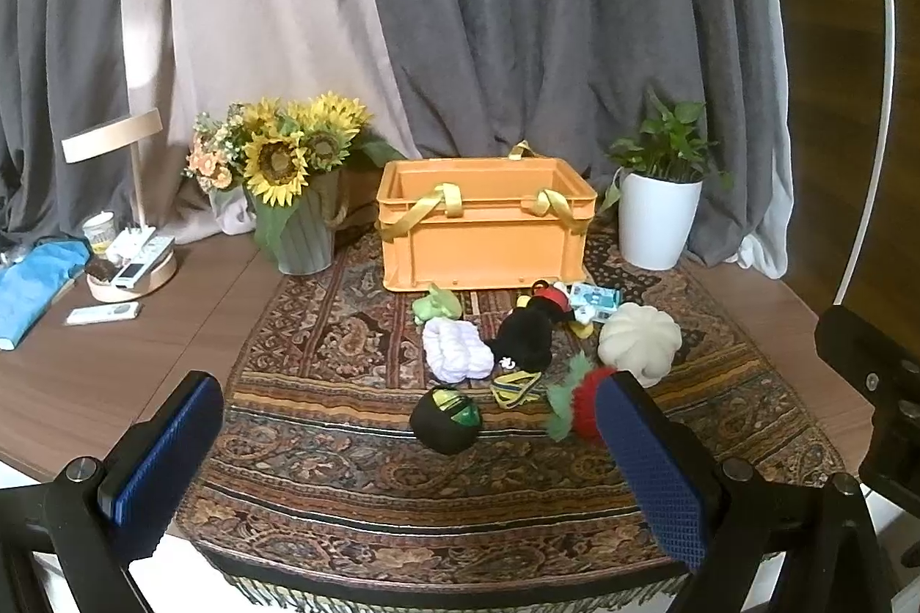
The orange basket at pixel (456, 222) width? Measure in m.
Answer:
That'd be about 0.283 meters.
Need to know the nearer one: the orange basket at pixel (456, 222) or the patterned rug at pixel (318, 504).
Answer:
The patterned rug, it seems.
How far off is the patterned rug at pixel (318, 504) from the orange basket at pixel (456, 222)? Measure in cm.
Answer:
It's about 38.0 centimeters.
